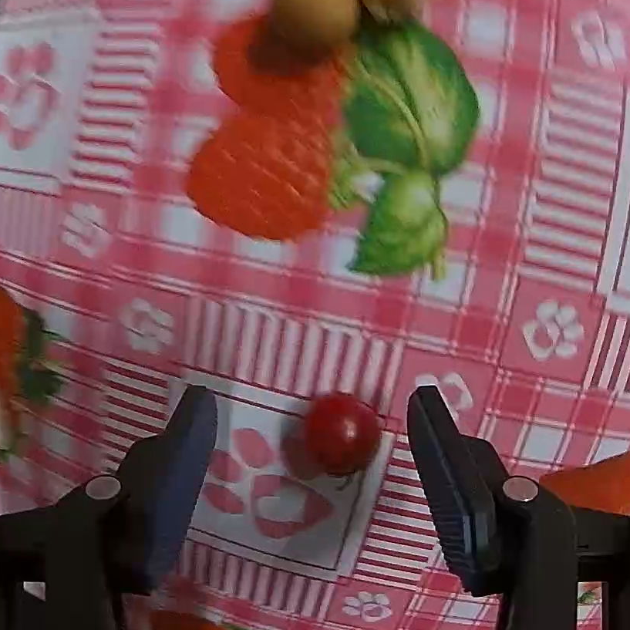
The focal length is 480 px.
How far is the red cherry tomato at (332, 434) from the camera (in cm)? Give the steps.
Physical size: about 2.3 cm
Edge pixels: (303, 434), (379, 434)
Apparent size = 379 - 303 = 76 px
Distance = focal length * physical size / apparent size = 480 * 2.3 / 76 = 14.5 cm
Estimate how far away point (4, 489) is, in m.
0.18
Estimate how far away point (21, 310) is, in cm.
16.6
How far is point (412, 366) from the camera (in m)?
0.14
